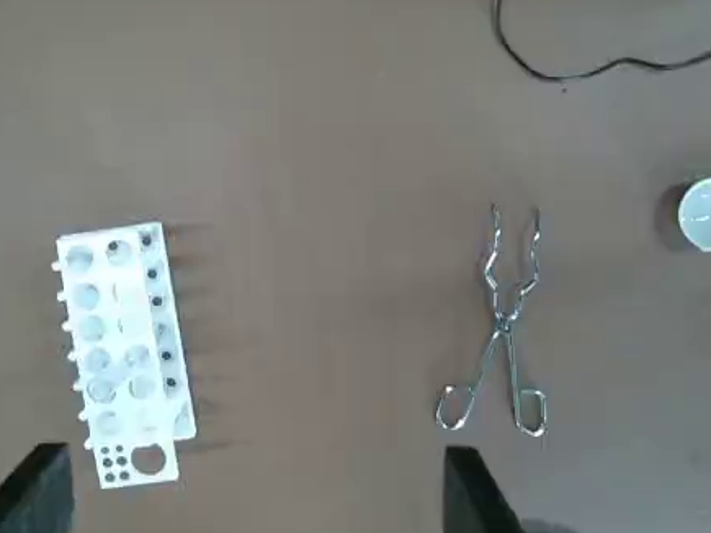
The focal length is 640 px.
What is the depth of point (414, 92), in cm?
60.4
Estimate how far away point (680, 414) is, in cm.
63.7
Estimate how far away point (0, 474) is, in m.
0.66
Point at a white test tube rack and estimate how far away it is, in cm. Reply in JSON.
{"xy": [121, 357], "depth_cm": 54.3}
